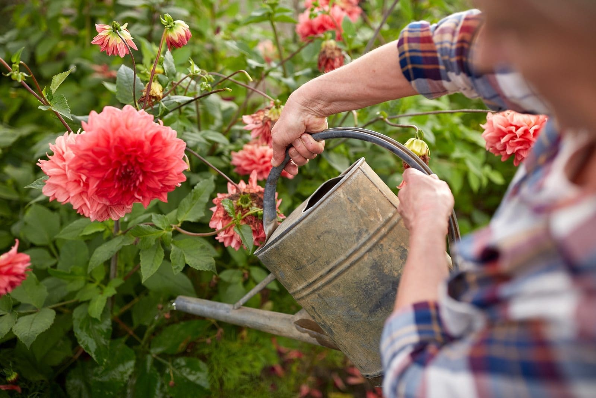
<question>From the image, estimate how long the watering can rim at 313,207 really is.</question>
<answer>around 20.3 cm</answer>
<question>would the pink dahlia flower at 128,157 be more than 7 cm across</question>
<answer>yes</answer>
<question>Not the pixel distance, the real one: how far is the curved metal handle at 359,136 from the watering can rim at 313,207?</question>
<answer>around 11.6 cm</answer>
